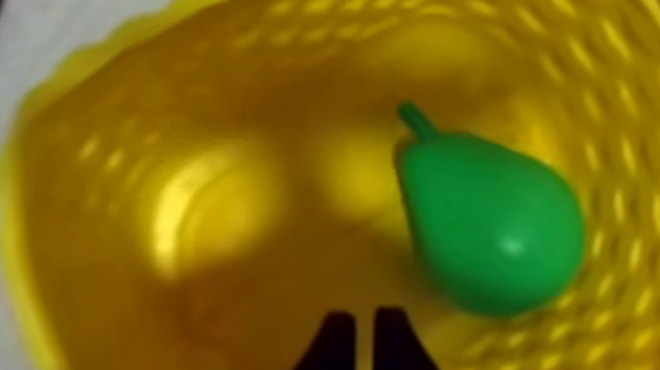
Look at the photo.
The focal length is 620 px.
In this photo, of the point at 510,174 and the point at 125,45, the one closer to the camera is the point at 125,45.
From the point at 510,174 to the point at 452,117 it is 3.9 centimetres.
The 3D distance between the point at 125,45 and the point at 101,195 comes to 7.3 centimetres.
Out of the point at 607,313 and the point at 101,195, the one further from the camera is the point at 607,313.
The distance from the camera to the point at 452,117 comes out to 24.7 centimetres.
Comparing how far the point at 136,301 and the point at 114,100 are from the camera, the farther is the point at 136,301.
The point at 136,301 and the point at 607,313 sit about 17.6 centimetres from each other.
